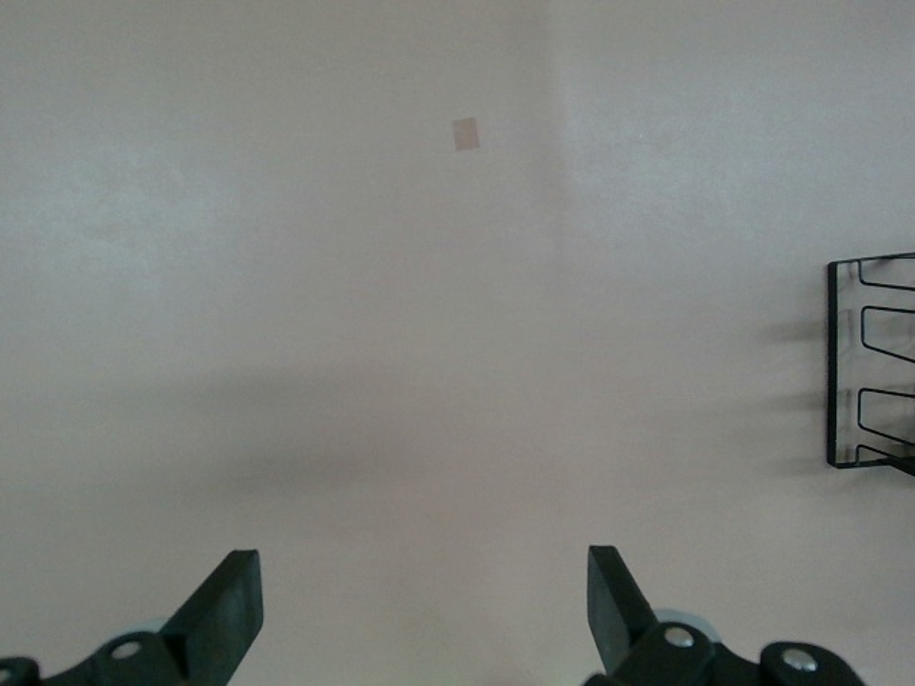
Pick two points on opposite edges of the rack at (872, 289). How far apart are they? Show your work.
True size ~ 22.9 cm
Opposite edges: (870, 257), (870, 466)
Apparent size = 466 - 257 = 209 px
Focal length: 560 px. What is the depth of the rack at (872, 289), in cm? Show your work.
Depth = focal length * true size / apparent size = 560 * 22.9 / 209 = 61.4 cm
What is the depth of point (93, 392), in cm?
59.9
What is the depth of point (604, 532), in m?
0.62
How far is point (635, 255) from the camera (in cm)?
57.6
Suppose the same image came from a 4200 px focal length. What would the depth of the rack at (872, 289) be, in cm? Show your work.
Depth = focal length * true size / apparent size = 4200 * 22.9 / 209 = 460.2 cm
